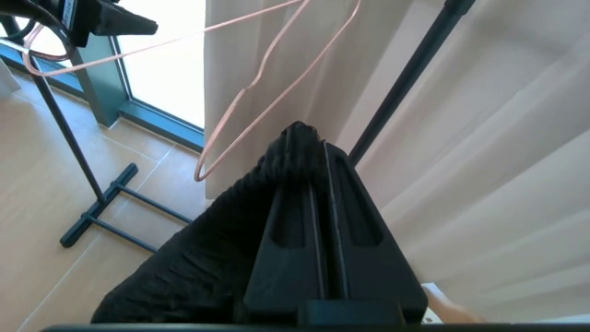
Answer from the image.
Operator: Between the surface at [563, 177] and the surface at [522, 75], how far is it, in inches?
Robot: 11.1 in
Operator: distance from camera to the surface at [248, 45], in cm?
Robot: 73.2 cm
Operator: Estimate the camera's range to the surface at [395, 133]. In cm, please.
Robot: 74.6 cm
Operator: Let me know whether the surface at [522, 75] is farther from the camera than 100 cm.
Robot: no
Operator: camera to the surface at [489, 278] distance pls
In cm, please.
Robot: 102.0 cm
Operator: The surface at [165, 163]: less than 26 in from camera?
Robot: no
